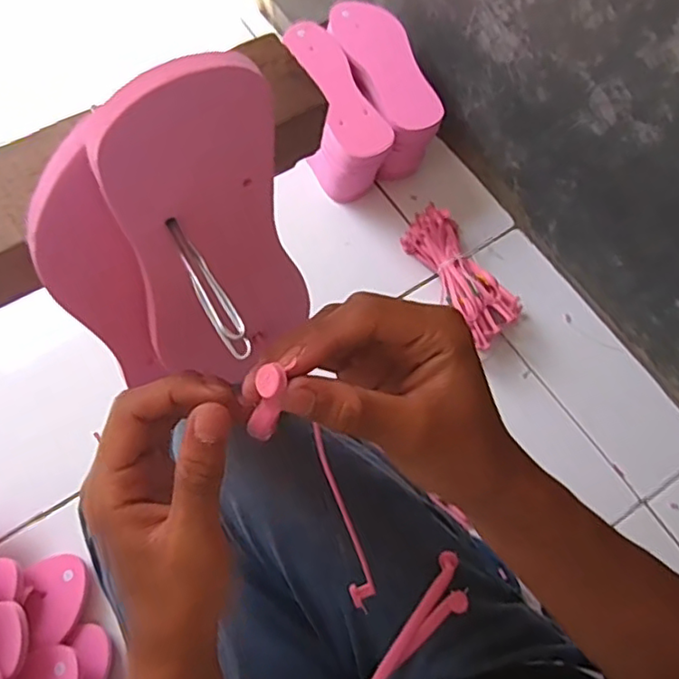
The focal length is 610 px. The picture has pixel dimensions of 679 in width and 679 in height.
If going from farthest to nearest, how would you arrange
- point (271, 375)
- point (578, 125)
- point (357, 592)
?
1. point (578, 125)
2. point (357, 592)
3. point (271, 375)

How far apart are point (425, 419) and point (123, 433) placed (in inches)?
5.06

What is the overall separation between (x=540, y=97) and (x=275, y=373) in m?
0.680

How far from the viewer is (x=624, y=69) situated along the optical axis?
0.654 metres

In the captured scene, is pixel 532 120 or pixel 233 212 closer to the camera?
pixel 233 212

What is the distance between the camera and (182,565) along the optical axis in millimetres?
253

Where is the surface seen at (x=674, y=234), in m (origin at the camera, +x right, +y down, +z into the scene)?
(0.380, -0.120, 0.714)

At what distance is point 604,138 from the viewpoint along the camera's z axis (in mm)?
722

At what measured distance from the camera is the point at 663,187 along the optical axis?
0.693 metres

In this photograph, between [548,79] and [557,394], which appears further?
[557,394]

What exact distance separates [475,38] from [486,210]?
0.813 ft

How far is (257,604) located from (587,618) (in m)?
0.249

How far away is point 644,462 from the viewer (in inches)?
31.86

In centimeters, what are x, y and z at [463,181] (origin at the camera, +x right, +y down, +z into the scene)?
(19.2, -24.6, 94.9)

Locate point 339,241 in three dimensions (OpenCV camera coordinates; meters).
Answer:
(-0.001, -0.144, 0.885)

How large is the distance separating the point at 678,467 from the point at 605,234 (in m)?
0.309

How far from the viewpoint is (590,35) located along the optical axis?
0.666 meters

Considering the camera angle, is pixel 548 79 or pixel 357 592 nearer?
pixel 357 592

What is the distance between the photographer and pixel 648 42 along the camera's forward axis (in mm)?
616

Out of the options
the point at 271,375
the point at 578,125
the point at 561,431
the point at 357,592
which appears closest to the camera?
the point at 271,375

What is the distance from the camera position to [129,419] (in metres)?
0.257

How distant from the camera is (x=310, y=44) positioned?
835mm

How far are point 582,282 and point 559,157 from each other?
182mm
